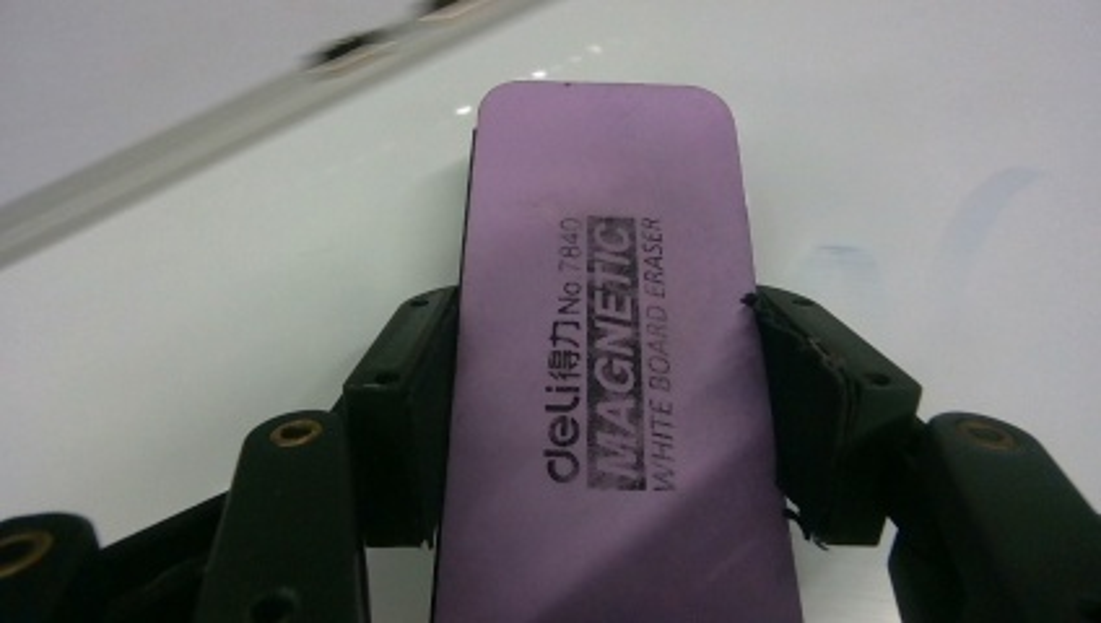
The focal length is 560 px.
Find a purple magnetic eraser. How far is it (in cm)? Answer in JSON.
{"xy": [614, 504], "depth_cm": 7.5}
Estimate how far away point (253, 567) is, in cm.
4.7
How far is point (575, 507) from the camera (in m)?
0.07
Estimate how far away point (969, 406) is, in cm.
11.4
